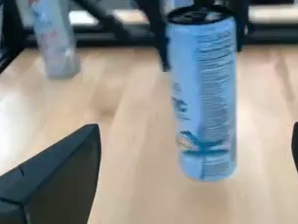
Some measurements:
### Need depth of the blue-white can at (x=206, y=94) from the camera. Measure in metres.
0.257 metres.

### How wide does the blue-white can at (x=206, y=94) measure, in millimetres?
51 millimetres.

